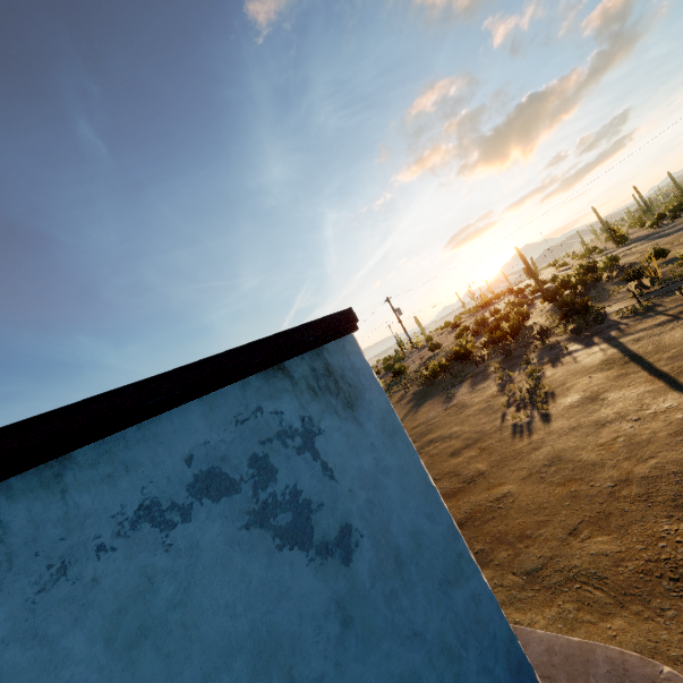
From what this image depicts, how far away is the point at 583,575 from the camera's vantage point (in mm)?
5682

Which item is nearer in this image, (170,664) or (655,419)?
(170,664)

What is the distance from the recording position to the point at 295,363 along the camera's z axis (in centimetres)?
342

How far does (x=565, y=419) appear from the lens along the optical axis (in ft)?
37.1

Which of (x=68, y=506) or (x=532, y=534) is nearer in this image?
(x=68, y=506)

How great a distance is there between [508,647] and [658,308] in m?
20.4

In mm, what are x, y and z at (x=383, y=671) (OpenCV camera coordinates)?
(318, 2520, 2820)

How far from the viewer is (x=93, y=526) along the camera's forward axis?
2.17 m

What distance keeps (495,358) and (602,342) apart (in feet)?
32.5

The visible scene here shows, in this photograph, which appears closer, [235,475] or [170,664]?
[170,664]

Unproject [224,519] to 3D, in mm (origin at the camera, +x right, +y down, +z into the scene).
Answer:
(-824, 1259, 2585)

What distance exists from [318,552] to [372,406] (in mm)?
1408

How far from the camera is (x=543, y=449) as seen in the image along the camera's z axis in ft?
33.7

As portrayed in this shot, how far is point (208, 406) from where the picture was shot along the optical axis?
2813 mm

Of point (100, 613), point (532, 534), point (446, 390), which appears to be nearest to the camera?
point (100, 613)

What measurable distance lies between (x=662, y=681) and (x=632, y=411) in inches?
293

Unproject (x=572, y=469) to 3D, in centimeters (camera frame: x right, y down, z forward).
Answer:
(540, 301, 854)

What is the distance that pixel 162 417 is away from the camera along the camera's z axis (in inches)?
102

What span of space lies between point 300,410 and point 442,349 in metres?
50.4

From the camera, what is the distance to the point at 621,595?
5085mm

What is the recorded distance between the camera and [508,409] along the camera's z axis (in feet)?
49.8

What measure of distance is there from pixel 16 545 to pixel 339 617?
7.05ft

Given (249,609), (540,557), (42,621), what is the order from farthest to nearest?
(540,557) → (249,609) → (42,621)
